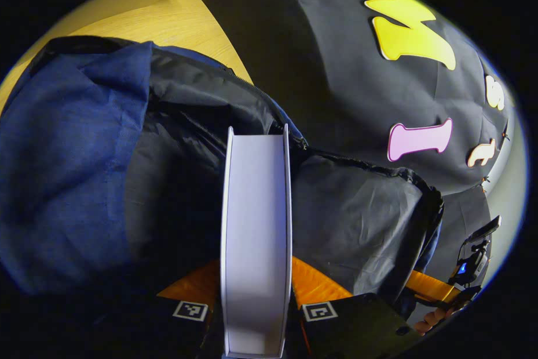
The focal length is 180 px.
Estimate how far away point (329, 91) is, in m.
0.360
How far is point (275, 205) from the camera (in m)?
0.101
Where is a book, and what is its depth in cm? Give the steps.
Location: (256, 236)
Edge pixels: (220, 243), (292, 243)
Size in the image = 292 - 220 = 72 px
Real size ≈ 3.9 cm
Depth = focal length × real size / size in the image = 180 × 3.9 / 72 = 9.8 cm
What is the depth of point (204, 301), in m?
0.072
